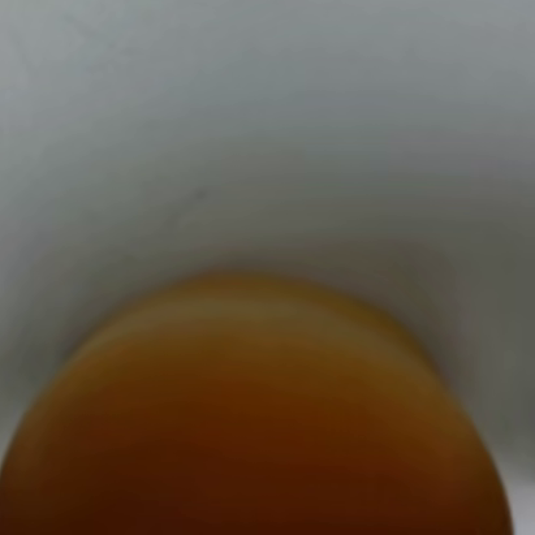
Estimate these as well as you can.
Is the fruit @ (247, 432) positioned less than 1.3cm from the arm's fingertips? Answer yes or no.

no

